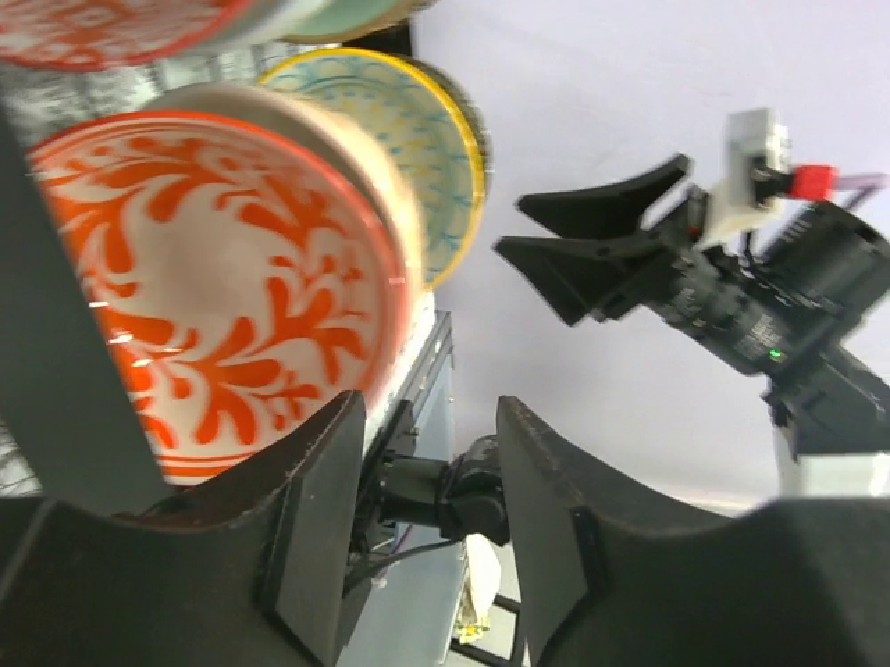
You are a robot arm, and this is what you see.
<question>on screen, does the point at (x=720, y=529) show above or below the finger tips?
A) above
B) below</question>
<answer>B</answer>
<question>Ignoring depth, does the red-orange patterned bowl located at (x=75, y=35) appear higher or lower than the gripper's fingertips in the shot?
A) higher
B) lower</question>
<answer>A</answer>
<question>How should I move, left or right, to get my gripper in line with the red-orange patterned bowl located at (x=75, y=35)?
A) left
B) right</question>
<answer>A</answer>
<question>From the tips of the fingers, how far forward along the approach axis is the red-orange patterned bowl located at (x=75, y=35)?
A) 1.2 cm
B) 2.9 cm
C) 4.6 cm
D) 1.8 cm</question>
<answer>C</answer>
